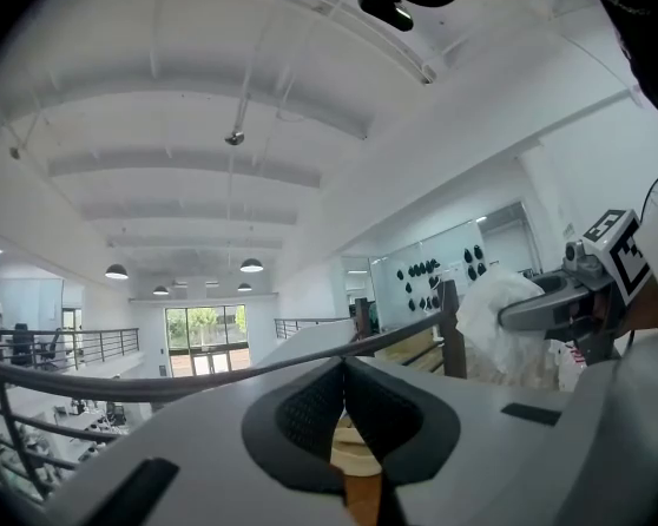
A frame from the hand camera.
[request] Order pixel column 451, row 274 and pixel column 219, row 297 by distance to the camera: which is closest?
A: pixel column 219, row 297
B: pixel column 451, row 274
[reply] B
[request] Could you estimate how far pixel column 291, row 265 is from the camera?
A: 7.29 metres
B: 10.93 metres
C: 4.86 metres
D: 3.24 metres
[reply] C
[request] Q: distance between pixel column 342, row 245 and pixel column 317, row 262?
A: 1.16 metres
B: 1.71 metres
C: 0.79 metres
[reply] A
